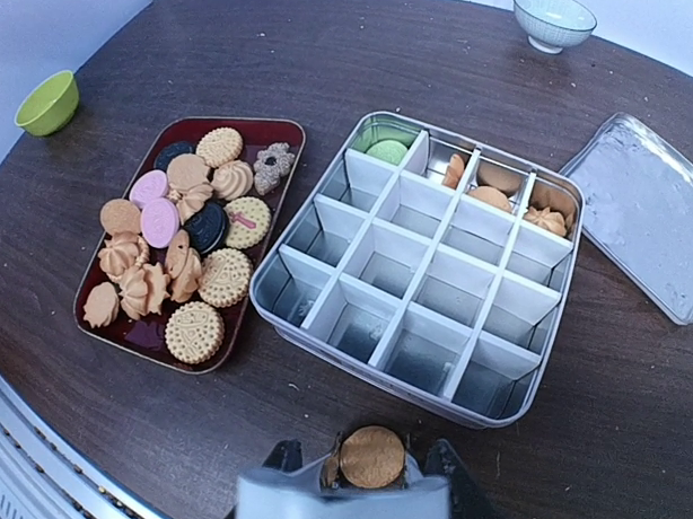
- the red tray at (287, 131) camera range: 34 cm
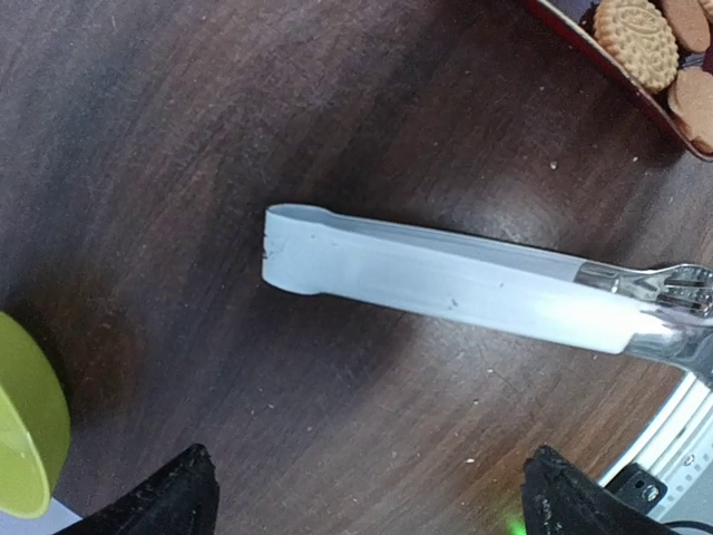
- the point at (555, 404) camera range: 16 cm
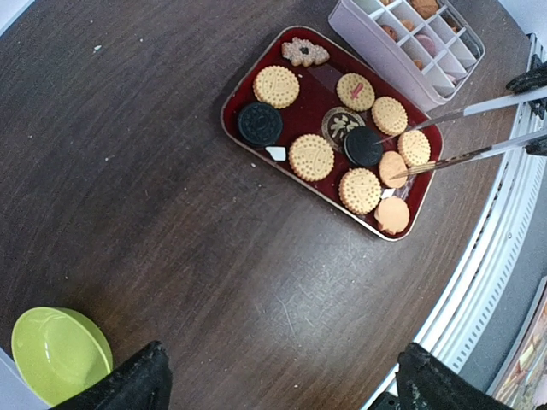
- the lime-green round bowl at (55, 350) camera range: 21 cm
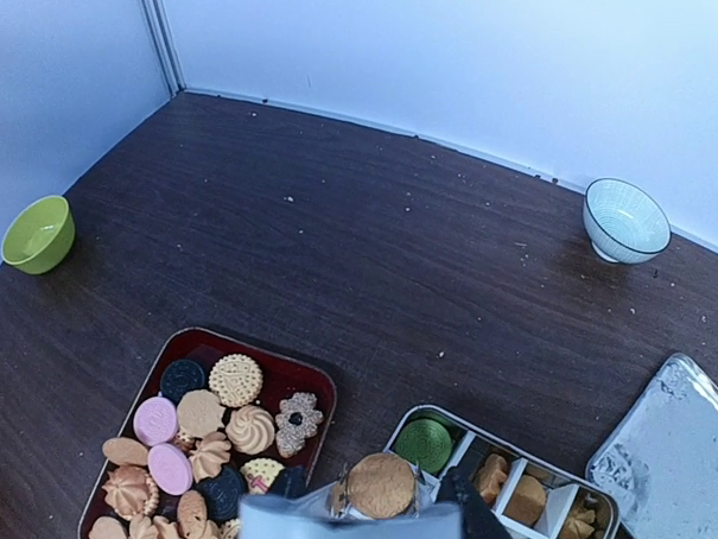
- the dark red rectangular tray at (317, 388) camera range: 32 cm
